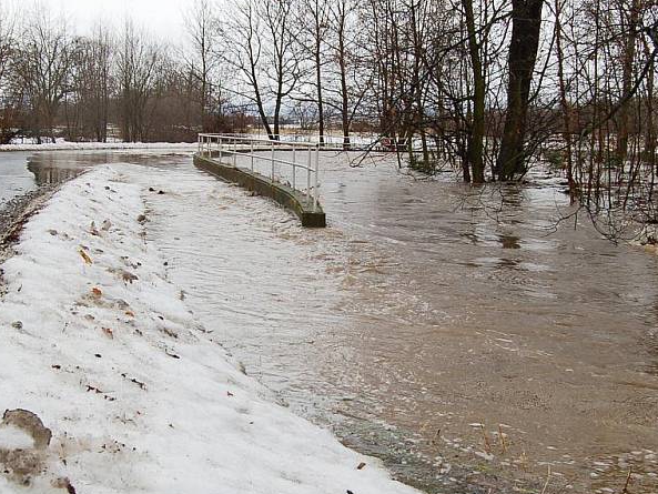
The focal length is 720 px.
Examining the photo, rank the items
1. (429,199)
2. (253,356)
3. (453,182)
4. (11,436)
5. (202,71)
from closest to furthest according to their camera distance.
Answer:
(11,436), (253,356), (429,199), (453,182), (202,71)

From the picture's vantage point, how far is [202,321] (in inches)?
246

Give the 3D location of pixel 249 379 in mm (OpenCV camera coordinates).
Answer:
(-546, 902, 4853)

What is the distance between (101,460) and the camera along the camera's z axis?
2.82 metres

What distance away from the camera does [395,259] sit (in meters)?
9.38

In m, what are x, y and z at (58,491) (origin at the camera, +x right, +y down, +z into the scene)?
(-0.98, 0.88, 2.53)

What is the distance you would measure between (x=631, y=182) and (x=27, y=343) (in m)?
12.0

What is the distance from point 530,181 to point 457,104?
5.63 meters

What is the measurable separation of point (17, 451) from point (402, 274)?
6159mm

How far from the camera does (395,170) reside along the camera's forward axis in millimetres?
27515

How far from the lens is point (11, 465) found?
2.56 m

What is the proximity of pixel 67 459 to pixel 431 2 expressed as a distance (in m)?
13.4

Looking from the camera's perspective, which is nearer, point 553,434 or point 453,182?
point 553,434

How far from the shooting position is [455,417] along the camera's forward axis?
4.38 meters

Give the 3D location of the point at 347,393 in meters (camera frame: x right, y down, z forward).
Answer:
(0.13, 0.98, 4.78)

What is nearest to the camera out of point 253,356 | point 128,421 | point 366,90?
point 128,421

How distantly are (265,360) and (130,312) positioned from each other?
1.07m

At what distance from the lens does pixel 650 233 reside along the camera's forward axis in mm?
10986

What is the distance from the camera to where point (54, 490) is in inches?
99.5

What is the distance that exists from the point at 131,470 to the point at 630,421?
10.0ft

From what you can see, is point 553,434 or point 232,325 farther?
point 232,325

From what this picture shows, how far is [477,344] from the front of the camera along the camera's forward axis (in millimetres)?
5809

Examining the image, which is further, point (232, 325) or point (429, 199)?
point (429, 199)
